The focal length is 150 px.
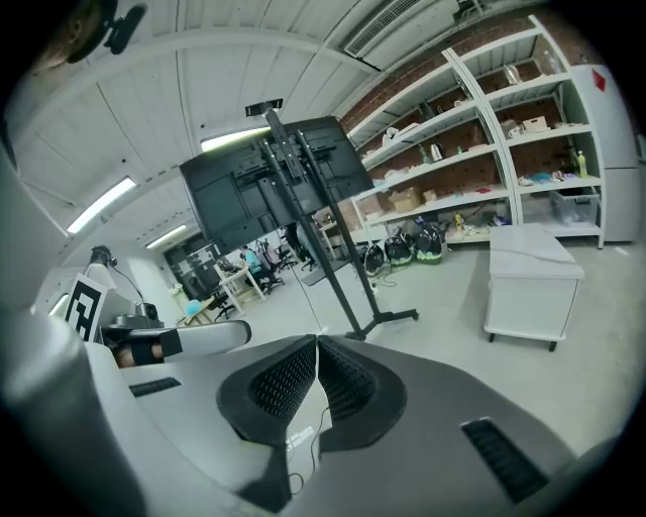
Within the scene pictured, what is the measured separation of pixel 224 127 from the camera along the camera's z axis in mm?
1695

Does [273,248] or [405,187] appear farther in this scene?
[273,248]

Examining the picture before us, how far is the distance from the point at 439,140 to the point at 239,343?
8.748ft

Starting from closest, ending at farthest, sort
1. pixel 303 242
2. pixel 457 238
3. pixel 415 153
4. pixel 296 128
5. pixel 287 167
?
pixel 287 167 → pixel 296 128 → pixel 457 238 → pixel 415 153 → pixel 303 242

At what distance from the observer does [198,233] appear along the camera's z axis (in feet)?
15.456

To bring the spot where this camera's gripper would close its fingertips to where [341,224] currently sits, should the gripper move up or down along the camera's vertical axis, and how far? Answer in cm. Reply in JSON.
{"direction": "up", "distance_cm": 25.9}

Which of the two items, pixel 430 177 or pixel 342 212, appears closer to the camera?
pixel 430 177

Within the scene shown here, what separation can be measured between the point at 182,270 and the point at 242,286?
10.953 feet

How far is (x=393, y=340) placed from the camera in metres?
0.964

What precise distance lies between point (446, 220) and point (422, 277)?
1152 mm

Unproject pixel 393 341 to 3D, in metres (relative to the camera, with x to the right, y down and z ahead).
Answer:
(0.521, 0.586, 0.956)

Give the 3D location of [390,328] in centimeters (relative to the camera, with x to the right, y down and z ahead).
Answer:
(54.7, 54.0, 107.7)

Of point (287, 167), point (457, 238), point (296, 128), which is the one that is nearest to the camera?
point (287, 167)

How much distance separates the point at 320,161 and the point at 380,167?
6.288 ft

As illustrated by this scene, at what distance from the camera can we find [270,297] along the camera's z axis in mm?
2997

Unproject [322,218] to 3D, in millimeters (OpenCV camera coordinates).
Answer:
(76, -1024, 3834)

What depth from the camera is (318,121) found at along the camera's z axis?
37.85 inches

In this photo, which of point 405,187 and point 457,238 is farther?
point 405,187

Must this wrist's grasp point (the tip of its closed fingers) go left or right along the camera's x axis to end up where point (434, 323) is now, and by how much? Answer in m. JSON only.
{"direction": "right", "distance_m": 0.826}

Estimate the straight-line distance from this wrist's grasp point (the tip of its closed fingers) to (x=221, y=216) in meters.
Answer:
0.946

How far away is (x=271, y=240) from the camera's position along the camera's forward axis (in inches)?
190.25

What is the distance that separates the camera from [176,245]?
173.98 inches

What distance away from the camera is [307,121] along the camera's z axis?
0.942 metres

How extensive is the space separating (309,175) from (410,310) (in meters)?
1.155

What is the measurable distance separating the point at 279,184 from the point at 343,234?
0.492 m

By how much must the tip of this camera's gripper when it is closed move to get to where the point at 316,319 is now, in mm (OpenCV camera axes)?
(-26, 615, 1531)

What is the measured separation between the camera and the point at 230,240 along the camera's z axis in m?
0.797
